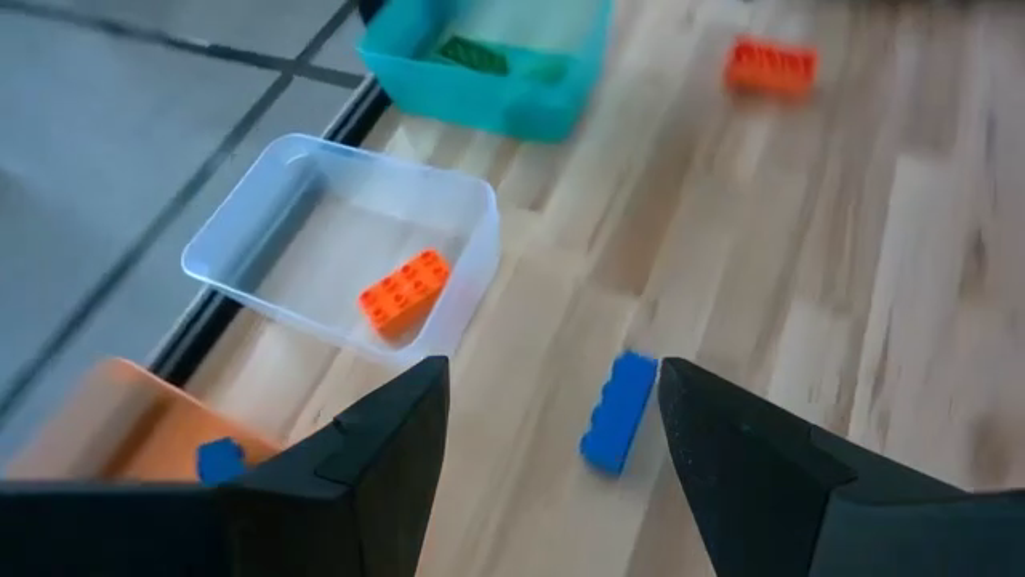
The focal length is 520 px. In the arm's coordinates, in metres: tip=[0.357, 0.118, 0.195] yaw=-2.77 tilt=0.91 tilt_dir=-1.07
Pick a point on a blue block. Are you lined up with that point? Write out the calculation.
Blue block: at (619, 411)
Where the gripper would land if it went straight down: (599, 523)
Error right in the picture ≈ 0.016 m
Error up in the picture ≈ 0.050 m
Picture right, in the arm's axes = (cos(yaw), sin(yaw)) = (cos(-2.77), sin(-2.77)) = (-0.932, -0.363)
Picture up, in the arm's axes = (-sin(yaw), cos(yaw)) = (0.363, -0.932)
Move = error right × picture right + error up × picture up = 0.016 × (-0.932, -0.363) + 0.050 × (0.363, -0.932) = (0.003, -0.052) m
Goal = tip + move = (0.357, 0.118) + (0.003, -0.052) = (0.360, 0.066) m
Distance to move = √(0.003² + (-0.052)²) = 0.052 m
Lined up (within 0.02 m)? 0.052 ≥ 0.02, so no
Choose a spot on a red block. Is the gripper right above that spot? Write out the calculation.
Red block: at (402, 292)
Where the gripper would land if it went straight down: (599, 523)
Error right in the picture ≈ -0.118 m
Error up in the picture ≈ 0.143 m
Picture right, in the arm's axes = (cos(yaw), sin(yaw)) = (cos(-2.77), sin(-2.77)) = (-0.932, -0.363)
Picture up, in the arm's axes = (-sin(yaw), cos(yaw)) = (0.363, -0.932)
Move = error right × picture right + error up × picture up = -0.118 × (-0.932, -0.363) + 0.143 × (0.363, -0.932) = (0.162, -0.090) m
Goal = tip + move = (0.357, 0.118) + (0.162, -0.090) = (0.519, 0.028) m
Distance to move = √(0.162² + (-0.090)²) = 0.185 m
Lined up (within 0.02 m)? 0.185 ≥ 0.02, so no
